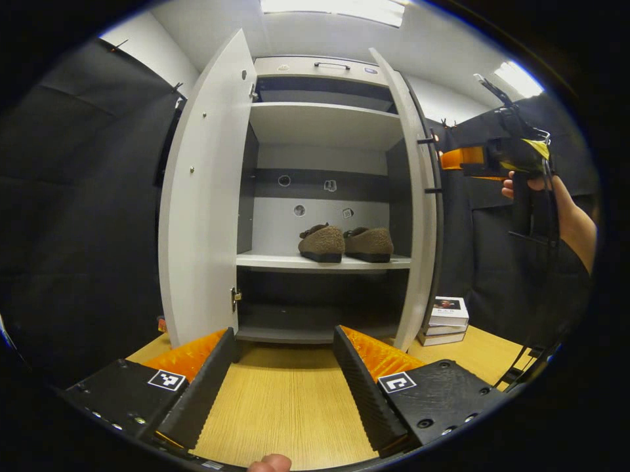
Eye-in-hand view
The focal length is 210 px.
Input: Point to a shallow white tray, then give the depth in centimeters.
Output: no shallow white tray in this image
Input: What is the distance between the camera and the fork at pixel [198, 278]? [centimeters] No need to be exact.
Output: no fork in view
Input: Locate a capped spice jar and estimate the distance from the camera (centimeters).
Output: not in this picture
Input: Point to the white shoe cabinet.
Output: [321, 118]
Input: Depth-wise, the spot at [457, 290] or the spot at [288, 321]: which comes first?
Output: the spot at [288, 321]
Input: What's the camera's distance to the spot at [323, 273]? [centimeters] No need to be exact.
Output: about 72 centimetres
